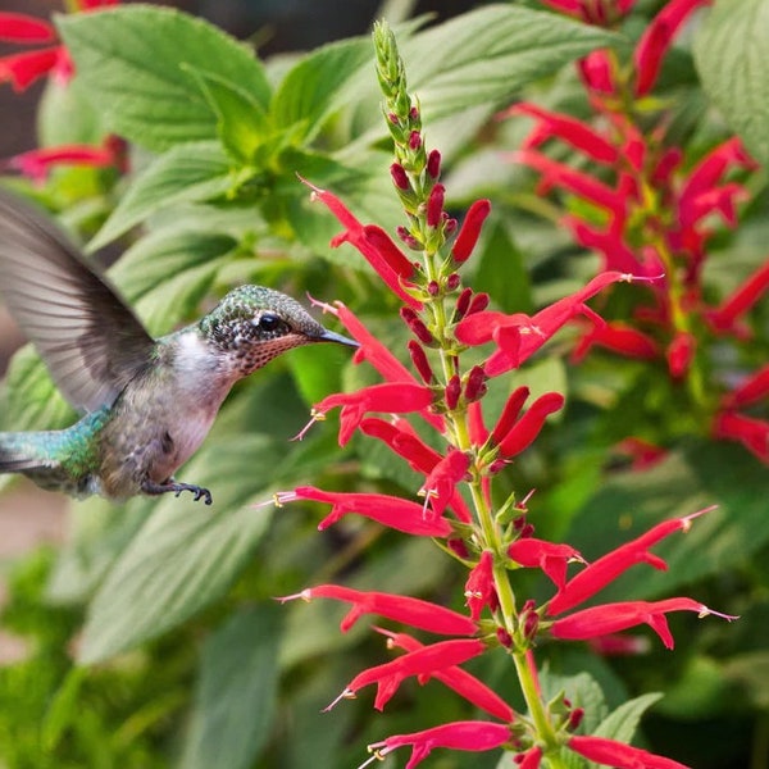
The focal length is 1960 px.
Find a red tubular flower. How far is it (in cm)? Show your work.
Pixel: (391, 610)
Edges: (283, 597), (476, 626)
Apparent size = sqrt((476 - 283)**2 + (626 - 597)**2) = 195 px
Real size ~ 3.6 cm
Distance = focal length * real size / apparent size = 1960 * 3.6 / 195 = 36.2 cm
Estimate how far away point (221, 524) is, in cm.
53.9
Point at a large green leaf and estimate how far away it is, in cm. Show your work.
Pixel: (182, 550)
Edges: (90, 660), (272, 442)
Apparent size = sqrt((272 - 90)**2 + (660 - 442)**2) = 284 px
Real size ~ 7.7 cm
Distance = focal length * real size / apparent size = 1960 * 7.7 / 284 = 53.1 cm
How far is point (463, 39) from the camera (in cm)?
46.7
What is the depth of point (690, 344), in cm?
53.2
